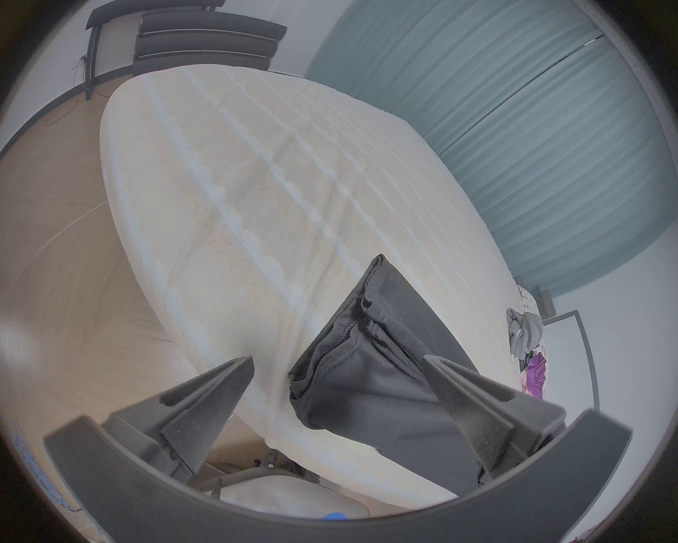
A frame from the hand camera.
Does the spot at (260, 393) fall at a range of less than 7.1 centimetres from the camera?
[A] No
[B] Yes
=> A
From where this photo was taken, how far away is the spot at (173, 234)?
[A] 11 centimetres
[B] 6 centimetres
=> A
Where along the depth axis is the spot at (243, 422), counting from the camera?
[A] 9 centimetres
[B] 5 centimetres
=> A
